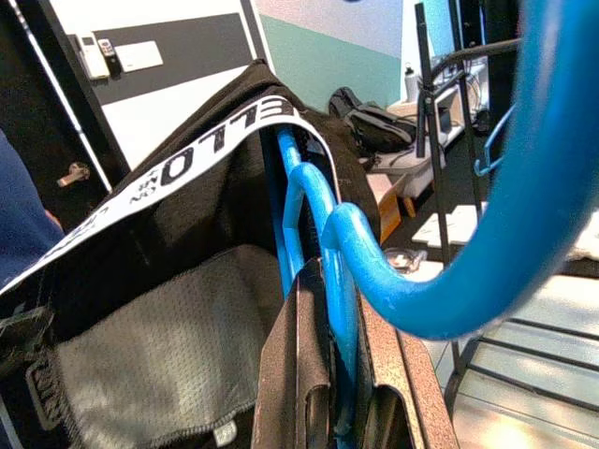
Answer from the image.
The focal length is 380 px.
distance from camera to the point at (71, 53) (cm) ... 105.5
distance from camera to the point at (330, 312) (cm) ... 7.5
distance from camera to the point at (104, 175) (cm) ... 125.1
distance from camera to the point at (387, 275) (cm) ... 6.1
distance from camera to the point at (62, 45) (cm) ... 103.7
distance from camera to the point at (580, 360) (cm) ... 98.6
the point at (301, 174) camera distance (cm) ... 10.0
